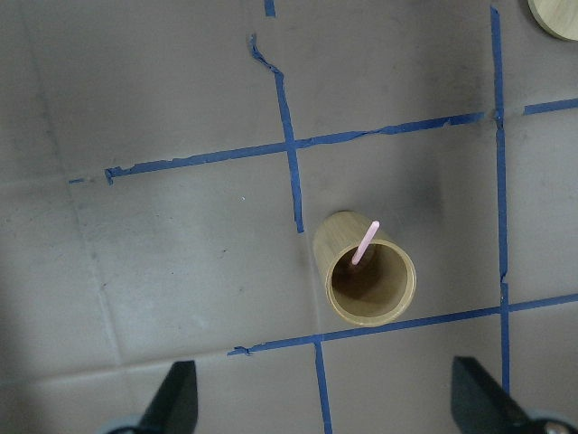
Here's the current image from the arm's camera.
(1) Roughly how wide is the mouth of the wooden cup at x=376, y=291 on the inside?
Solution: 7.4 centimeters
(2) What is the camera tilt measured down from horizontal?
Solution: 76°
